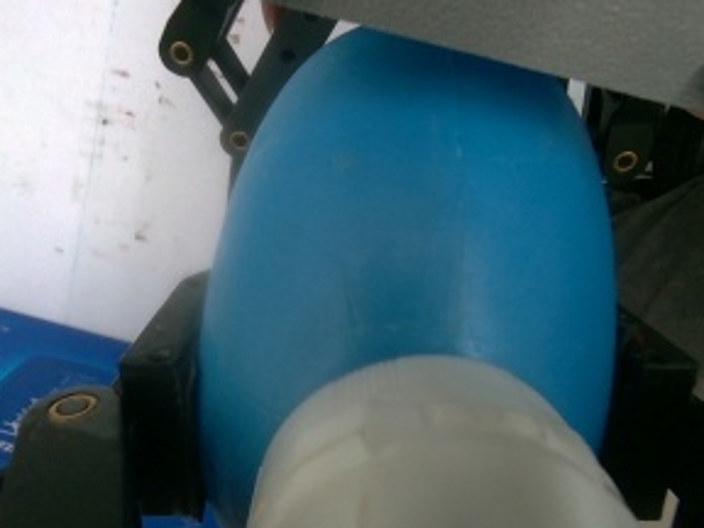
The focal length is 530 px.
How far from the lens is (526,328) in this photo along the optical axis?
0.07 metres

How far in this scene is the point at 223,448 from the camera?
2.98 inches

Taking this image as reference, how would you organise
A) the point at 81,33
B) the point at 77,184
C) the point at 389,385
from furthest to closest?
the point at 77,184
the point at 81,33
the point at 389,385

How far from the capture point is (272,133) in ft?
0.27

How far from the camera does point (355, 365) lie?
0.07 m

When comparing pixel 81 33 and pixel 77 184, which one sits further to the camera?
pixel 77 184

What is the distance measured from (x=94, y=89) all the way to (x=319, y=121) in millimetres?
306

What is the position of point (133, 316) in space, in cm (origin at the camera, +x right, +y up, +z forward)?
(-15.4, -3.7, 36.6)

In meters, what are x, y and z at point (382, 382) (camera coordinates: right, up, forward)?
(0.003, -0.014, 0.062)

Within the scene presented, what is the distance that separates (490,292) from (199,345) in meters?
0.04

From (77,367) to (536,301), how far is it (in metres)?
0.32

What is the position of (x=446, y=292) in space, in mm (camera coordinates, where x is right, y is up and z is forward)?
(12, -4, 68)

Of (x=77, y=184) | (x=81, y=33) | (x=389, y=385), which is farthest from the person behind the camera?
(x=77, y=184)

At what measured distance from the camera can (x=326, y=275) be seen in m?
0.07

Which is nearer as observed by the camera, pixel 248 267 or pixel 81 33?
pixel 248 267

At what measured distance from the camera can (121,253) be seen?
354 mm

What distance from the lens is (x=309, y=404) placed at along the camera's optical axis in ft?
0.21

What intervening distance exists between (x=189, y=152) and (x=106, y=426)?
29.3cm

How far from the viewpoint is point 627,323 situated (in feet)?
0.30

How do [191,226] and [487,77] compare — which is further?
[191,226]

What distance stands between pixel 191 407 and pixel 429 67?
0.200ft

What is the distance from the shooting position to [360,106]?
0.245ft
